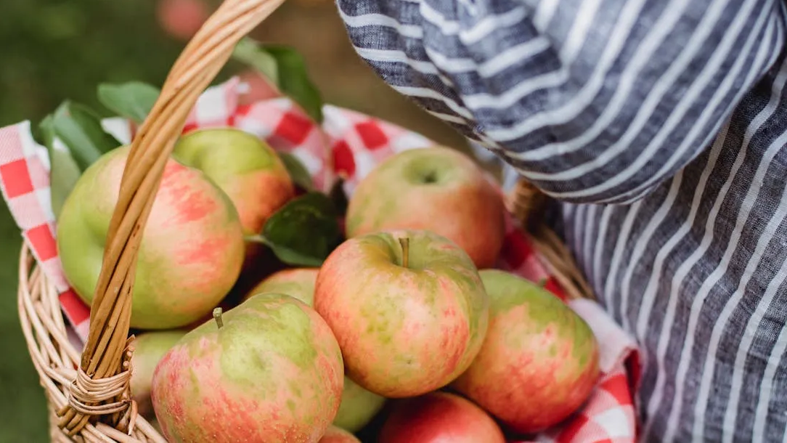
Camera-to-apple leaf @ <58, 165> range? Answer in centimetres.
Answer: Around 51.6 centimetres
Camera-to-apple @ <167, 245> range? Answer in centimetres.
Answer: Around 46.2 centimetres
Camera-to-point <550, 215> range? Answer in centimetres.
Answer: Around 57.8 centimetres
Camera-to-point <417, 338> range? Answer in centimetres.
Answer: Around 43.3 centimetres
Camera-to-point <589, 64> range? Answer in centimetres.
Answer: Around 37.0 centimetres
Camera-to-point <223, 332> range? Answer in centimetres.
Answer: Around 42.0 centimetres
